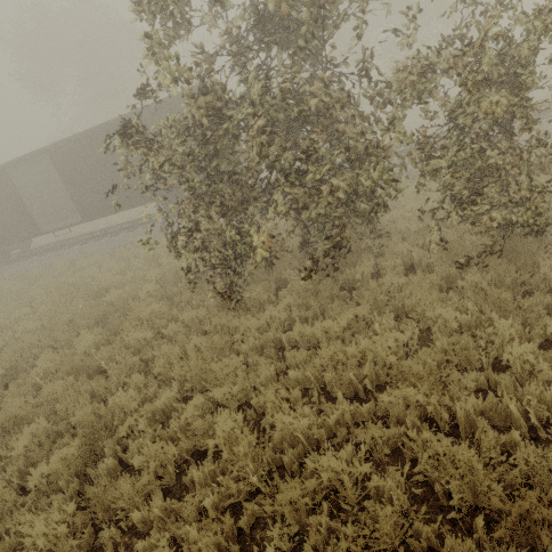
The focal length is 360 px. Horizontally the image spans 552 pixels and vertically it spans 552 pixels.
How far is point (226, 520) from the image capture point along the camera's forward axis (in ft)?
11.3

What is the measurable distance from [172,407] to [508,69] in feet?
21.9

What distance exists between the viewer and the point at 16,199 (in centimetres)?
1779

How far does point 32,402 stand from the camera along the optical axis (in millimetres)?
6874

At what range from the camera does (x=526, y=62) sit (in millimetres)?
4599

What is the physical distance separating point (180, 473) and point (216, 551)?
1504 millimetres

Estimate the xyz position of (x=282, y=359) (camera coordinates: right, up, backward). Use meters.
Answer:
(0.10, -1.39, -6.10)

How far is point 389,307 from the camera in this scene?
601 centimetres

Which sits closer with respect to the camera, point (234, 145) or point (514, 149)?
point (514, 149)

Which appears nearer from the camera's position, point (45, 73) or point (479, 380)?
point (479, 380)

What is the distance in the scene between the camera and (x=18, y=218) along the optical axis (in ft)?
60.0

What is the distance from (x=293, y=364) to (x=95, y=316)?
601 cm

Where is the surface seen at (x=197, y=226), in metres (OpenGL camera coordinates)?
(-1.53, 0.96, -7.03)

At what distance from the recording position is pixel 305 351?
5.72 metres

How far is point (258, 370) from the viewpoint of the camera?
562 centimetres

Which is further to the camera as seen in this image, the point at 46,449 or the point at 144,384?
the point at 144,384

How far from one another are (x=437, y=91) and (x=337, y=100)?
1.56 meters

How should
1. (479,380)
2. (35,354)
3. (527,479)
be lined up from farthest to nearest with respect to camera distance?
(35,354)
(479,380)
(527,479)

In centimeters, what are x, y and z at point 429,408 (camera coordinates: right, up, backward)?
(160, -139, -390)

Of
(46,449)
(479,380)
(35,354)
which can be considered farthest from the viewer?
(35,354)

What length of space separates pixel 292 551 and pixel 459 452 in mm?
1803

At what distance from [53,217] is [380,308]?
2241 cm

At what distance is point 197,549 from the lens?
334 centimetres
